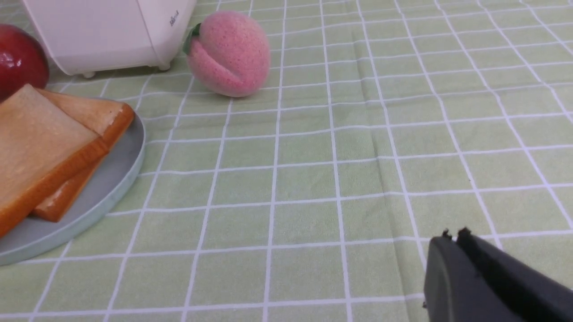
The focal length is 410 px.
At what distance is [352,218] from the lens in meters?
0.27

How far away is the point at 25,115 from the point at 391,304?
314 millimetres

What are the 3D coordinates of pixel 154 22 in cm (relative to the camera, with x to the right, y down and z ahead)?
(-13.7, -14.2, 39.6)

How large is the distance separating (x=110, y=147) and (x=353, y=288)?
22.8cm

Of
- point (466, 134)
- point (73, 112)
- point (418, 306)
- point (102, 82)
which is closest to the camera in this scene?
point (418, 306)

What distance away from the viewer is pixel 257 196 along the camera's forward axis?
0.975 ft

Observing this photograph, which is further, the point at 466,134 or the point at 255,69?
the point at 255,69

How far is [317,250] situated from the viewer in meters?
0.26

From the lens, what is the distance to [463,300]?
84mm

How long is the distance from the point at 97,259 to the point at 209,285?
85 mm

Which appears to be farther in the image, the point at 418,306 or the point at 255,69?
the point at 255,69

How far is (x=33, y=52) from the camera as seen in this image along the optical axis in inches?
16.20

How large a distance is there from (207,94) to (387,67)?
18.2 centimetres

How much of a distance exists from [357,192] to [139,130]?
0.637 ft

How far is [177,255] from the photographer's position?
0.877ft

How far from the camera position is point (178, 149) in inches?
13.70

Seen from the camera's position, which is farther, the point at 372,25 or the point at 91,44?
the point at 372,25

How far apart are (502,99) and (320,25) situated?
9.23 inches

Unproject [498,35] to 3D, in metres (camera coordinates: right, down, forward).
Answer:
(0.210, -0.137, 0.422)

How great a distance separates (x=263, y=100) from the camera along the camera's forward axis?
387mm

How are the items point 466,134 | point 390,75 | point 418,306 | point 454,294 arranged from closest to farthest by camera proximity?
1. point 454,294
2. point 418,306
3. point 466,134
4. point 390,75

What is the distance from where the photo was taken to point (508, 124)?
321 mm

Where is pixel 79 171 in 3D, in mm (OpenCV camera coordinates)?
(-160, 2, 303)
